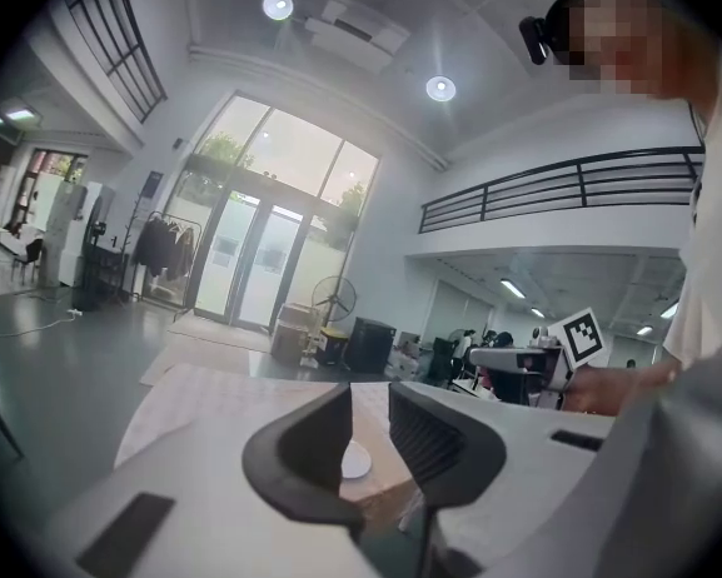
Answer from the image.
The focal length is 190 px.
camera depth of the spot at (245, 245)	2.92 m
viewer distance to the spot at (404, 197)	3.92 m
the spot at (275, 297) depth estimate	3.25 m
